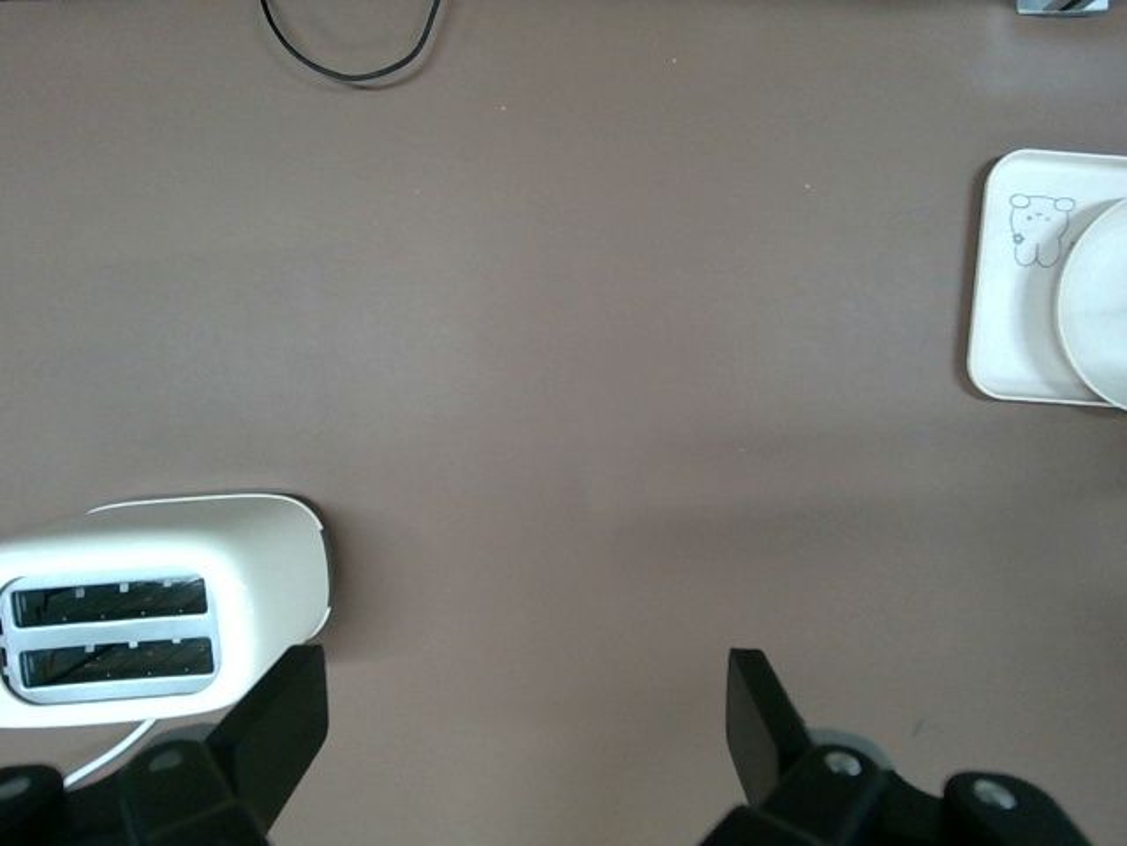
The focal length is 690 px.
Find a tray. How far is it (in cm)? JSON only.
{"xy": [1011, 337], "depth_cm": 61.2}
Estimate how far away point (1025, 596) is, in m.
0.633
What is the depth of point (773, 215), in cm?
60.4
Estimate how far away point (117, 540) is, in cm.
45.5
